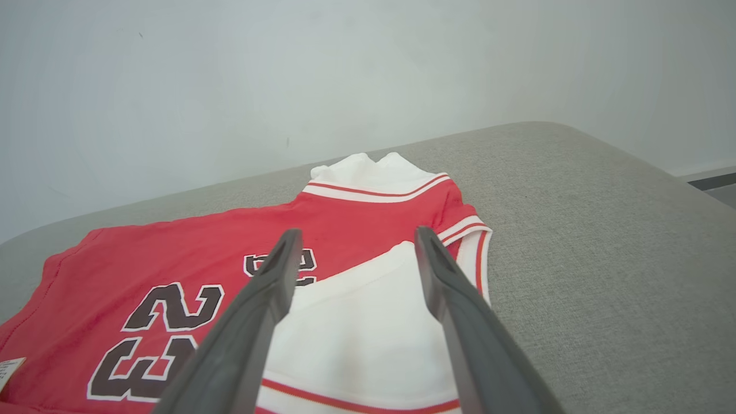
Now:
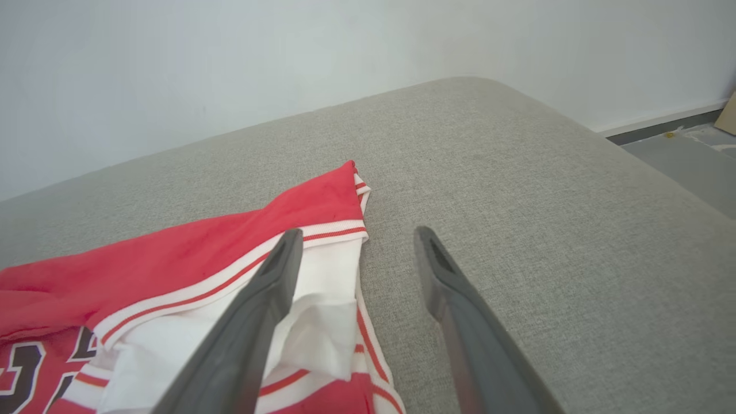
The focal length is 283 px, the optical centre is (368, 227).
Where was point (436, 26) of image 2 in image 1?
[506, 75]
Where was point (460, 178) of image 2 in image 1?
[560, 215]
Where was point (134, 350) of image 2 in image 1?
[285, 345]
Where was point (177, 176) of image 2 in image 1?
[284, 199]
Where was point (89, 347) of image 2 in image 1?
hidden
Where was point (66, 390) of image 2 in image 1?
hidden
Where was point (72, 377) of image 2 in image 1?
hidden
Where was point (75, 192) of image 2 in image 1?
[189, 205]
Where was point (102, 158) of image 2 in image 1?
[193, 178]
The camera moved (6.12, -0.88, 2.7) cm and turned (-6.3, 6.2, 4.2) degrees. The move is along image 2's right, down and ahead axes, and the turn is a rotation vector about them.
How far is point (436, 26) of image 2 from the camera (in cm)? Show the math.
Same point in image 1: (506, 75)
Lens distortion: small
Corrected for the turn = (506, 75) rotated by (6.3, -6.2, -4.2) degrees = (465, 31)
Shift in x = 465 - 436 = 29 px
Pixels from centre = 465 - 368 = 97 px
Depth = (focal length * move right - pixels from centre * move ahead) / shift = (283 * 6.12 - 97 * 2.7) / 29 = (1731.96 - 261.9) / 29 = 1470.06 / 29 = 50.7 cm
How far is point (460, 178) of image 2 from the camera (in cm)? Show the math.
Same point in image 1: (560, 215)
Lens distortion: small
Corrected for the turn = (560, 215) rotated by (6.3, -6.2, -4.2) degrees = (518, 173)
Shift in x = 518 - 460 = 58 px
Pixels from centre = 518 - 368 = 150 px
Depth = (focal length * move right - pixels from centre * move ahead) / shift = (283 * 6.12 - 150 * 2.7) / 58 = (1731.96 - 405) / 58 = 1326.96 / 58 = 22.9 cm
